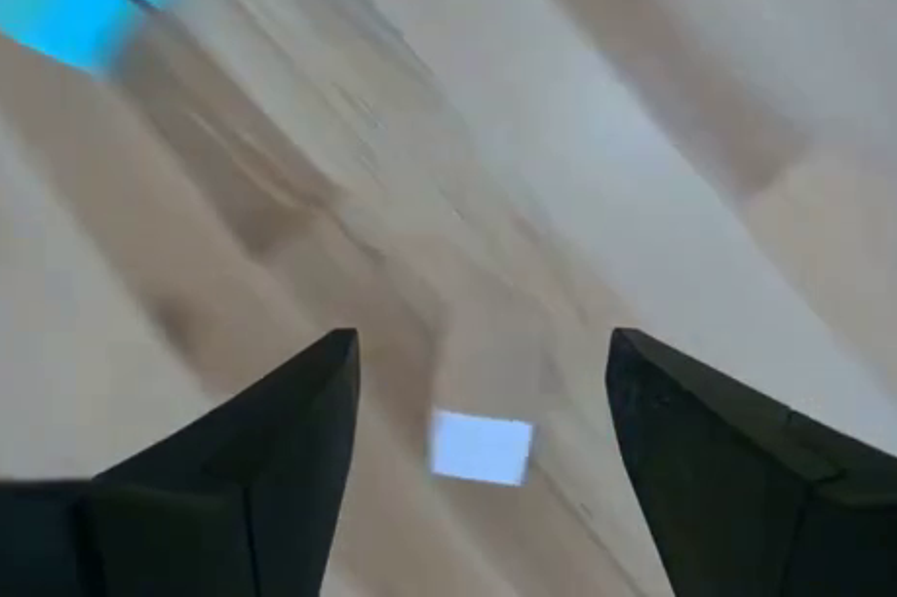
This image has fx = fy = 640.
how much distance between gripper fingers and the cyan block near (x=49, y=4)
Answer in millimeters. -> About 189 millimeters straight-line.
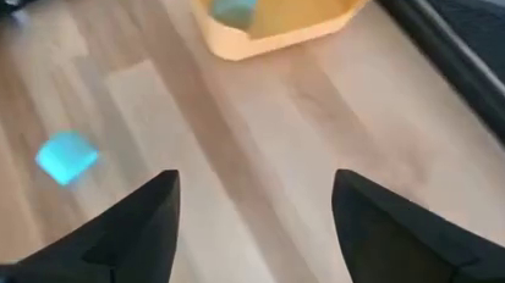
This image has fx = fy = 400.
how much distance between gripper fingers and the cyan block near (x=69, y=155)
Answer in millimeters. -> About 226 millimeters straight-line.
